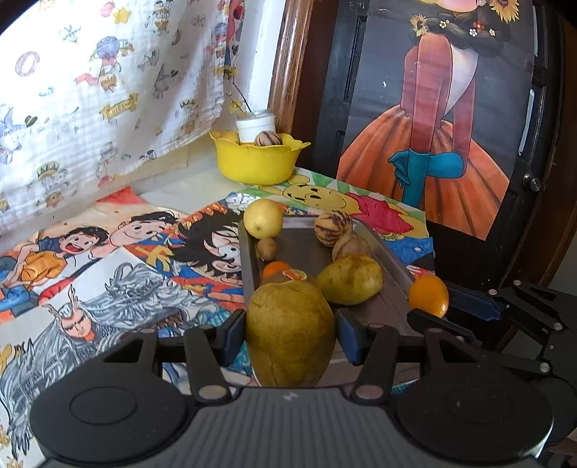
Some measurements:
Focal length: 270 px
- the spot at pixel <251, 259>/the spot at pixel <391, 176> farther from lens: The spot at pixel <391, 176>
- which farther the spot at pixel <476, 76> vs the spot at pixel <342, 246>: The spot at pixel <476, 76>
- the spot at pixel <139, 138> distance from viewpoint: 383 mm
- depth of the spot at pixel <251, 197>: 483 mm
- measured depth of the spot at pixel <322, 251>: 369 mm
